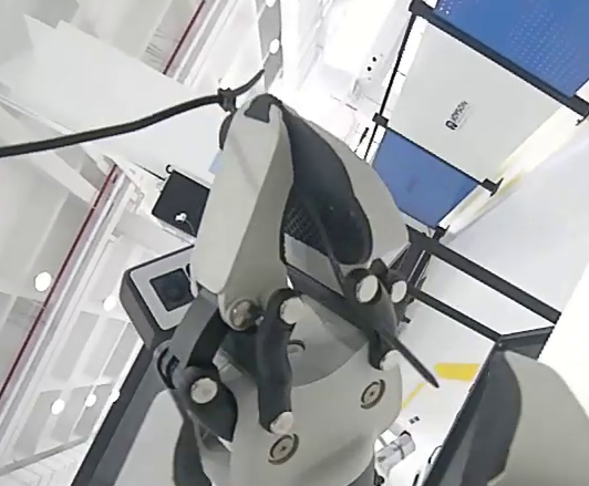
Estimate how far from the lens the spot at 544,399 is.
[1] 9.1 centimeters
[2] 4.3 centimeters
1
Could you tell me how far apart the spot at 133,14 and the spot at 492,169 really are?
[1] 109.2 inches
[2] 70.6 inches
1
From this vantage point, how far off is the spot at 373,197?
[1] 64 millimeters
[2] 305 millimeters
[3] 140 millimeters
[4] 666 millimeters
3
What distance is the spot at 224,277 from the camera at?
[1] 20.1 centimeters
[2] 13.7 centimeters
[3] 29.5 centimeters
2
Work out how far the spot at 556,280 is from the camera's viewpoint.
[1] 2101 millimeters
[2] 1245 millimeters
1
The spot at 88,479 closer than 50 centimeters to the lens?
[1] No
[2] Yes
1
